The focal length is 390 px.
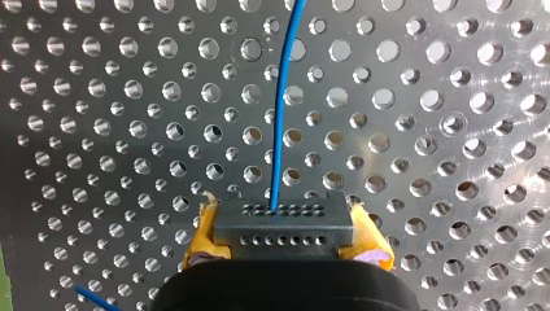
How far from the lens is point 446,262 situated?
19.6cm

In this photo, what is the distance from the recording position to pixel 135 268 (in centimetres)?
23.0

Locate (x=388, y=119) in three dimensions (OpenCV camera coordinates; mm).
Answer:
(50, -21, 176)

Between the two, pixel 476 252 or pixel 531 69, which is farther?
pixel 476 252

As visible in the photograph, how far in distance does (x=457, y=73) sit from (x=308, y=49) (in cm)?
6.4

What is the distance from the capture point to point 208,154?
0.198m

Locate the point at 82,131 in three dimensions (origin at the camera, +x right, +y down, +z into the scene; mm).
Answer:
(-103, -18, 207)

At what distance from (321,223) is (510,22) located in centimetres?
11.2

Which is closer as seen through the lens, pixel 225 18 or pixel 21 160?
pixel 225 18

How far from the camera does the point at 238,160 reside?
19.6cm

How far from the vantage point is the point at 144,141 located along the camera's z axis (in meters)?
0.202

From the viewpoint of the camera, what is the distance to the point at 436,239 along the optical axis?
0.189 metres

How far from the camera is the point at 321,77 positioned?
0.177 metres

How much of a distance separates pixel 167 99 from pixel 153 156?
3.2 cm

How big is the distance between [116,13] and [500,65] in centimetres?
17.1

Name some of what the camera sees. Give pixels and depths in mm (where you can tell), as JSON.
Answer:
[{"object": "connector", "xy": [284, 219], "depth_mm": 131}, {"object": "blue cable", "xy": [280, 117]}]

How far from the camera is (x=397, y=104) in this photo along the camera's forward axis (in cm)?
17.3

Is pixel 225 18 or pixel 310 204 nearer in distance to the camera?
pixel 310 204
